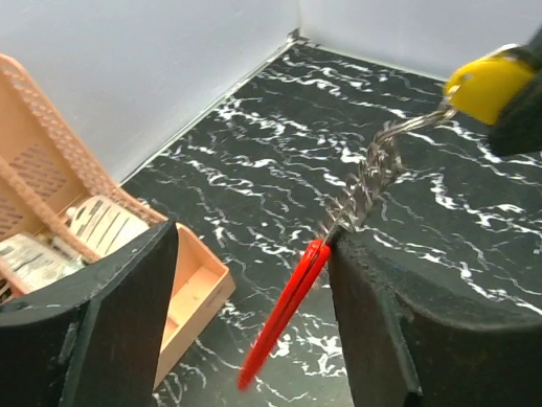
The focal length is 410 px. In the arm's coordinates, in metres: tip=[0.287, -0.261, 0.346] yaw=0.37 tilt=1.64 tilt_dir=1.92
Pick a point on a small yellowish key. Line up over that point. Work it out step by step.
Small yellowish key: pixel (489, 82)
Spot straight below the gripper: below the picture
Error right in the picture ≈ 0.083 m
Error up in the picture ≈ 0.019 m
Picture right, in the arm's axes = (cos(yaw), sin(yaw)) = (cos(0.37), sin(0.37)) = (0.932, 0.362)
Picture up, in the arm's axes = (-sin(yaw), cos(yaw)) = (-0.362, 0.932)
Move = error right × picture right + error up × picture up = 0.083 × (0.932, 0.362) + 0.019 × (-0.362, 0.932) = (0.070, 0.048) m
Target = tip + move = (0.287, -0.261) + (0.070, 0.048) = (0.357, -0.213) m
Length of the move = √(0.070² + 0.048²) = 0.085 m
Lined up to begin with (within 0.02 m)? 0.085 ≥ 0.02, so no
